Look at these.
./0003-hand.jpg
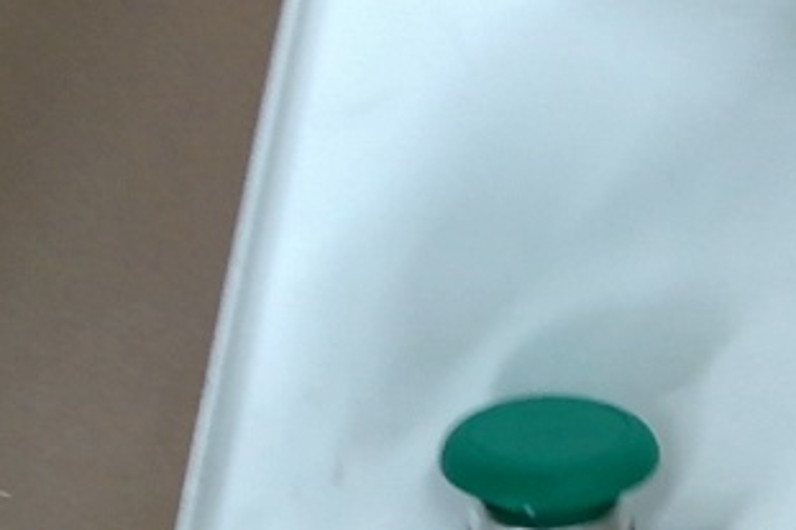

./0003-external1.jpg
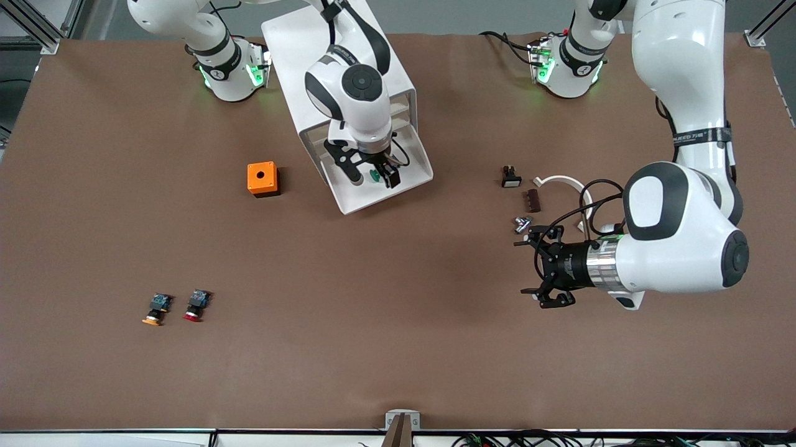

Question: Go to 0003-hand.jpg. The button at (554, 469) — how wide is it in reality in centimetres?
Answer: 4 centimetres.

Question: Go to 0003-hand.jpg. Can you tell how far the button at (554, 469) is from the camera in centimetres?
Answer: 17 centimetres.

